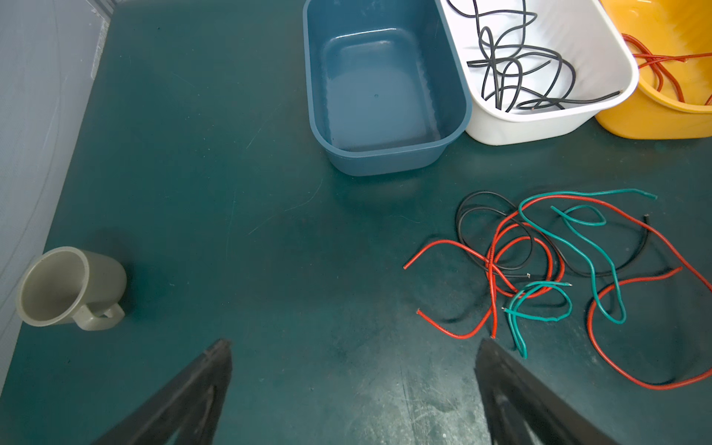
1. Tell me the distance between the camera and pixel 560,70.
(a) 20 cm (b) 32 cm
(b) 32 cm
2. Tell me if the blue tub at pixel 385,160 is nearer to the camera than 14 cm.
(a) No (b) Yes
(a) No
3. Pixel 497,412 — depth?
(a) 8 cm (b) 16 cm
(a) 8 cm
4. How far is it from pixel 111,307 over to the blue tub at pixel 385,160?
(a) 53 cm (b) 31 cm
(b) 31 cm
5. please estimate depth for pixel 111,307
(a) 9 cm (b) 25 cm (c) 15 cm
(b) 25 cm
6. How far from the camera would you say pixel 478,39 is?
(a) 34 cm (b) 24 cm
(a) 34 cm
